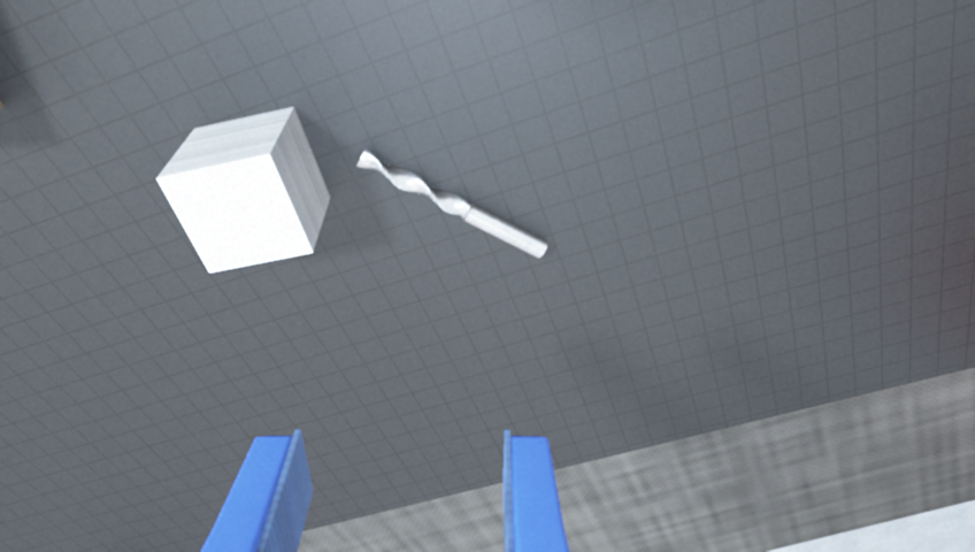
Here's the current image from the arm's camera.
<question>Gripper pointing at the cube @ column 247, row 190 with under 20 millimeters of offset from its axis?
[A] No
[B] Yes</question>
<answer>[A] No</answer>
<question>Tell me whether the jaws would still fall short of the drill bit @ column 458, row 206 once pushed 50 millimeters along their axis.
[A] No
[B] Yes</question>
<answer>[B] Yes</answer>
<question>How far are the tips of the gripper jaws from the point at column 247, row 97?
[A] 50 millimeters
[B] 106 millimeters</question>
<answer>[B] 106 millimeters</answer>
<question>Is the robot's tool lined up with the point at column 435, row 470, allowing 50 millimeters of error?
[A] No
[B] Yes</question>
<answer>[A] No</answer>
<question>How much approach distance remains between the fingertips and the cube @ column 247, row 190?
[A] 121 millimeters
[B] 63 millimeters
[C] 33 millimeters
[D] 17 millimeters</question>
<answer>[B] 63 millimeters</answer>
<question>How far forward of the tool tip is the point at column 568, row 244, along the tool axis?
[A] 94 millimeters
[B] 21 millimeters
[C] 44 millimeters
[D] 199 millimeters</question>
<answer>[A] 94 millimeters</answer>
